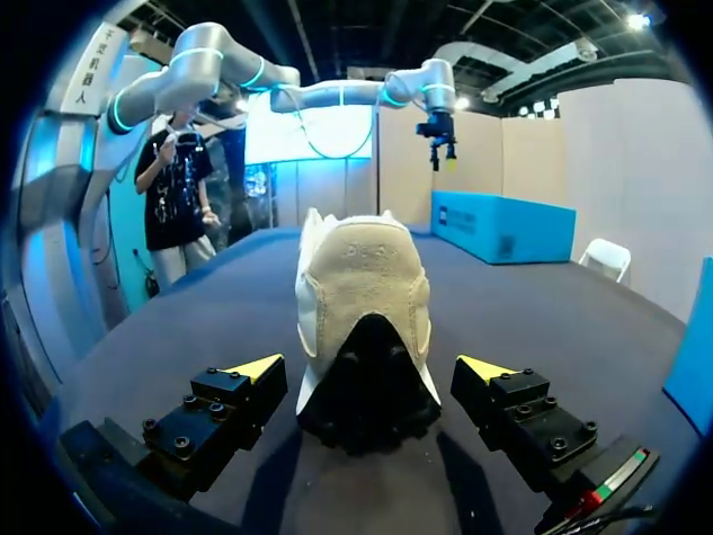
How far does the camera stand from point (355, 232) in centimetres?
9.9

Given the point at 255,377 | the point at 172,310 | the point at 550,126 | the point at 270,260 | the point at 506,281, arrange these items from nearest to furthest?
the point at 255,377 → the point at 172,310 → the point at 506,281 → the point at 270,260 → the point at 550,126

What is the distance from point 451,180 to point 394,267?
247.3 cm

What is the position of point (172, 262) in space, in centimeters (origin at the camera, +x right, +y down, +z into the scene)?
(-99.5, -3.2, 100.0)

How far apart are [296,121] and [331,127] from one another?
29.3 cm

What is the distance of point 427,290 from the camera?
0.119 meters

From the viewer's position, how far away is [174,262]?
1.009 m

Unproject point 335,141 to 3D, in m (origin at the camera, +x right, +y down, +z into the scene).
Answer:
(-0.181, -1.002, 1.692)

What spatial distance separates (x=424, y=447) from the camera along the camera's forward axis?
106mm

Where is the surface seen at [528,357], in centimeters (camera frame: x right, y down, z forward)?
(15.9, 8.3, 16.6)

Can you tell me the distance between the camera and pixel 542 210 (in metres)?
0.394

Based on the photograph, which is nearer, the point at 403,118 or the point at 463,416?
the point at 463,416

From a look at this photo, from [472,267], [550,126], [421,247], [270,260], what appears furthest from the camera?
[550,126]

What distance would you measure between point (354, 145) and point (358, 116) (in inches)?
10.17

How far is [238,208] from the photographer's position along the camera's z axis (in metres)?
2.114

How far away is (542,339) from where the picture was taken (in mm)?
185

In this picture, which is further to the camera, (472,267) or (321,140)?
(321,140)

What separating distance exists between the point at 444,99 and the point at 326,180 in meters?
1.556

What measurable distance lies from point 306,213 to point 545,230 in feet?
6.430

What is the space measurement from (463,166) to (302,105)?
6.823 ft

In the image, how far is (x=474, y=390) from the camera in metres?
0.080

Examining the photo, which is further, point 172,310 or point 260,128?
point 260,128

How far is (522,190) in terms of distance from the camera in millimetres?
1996
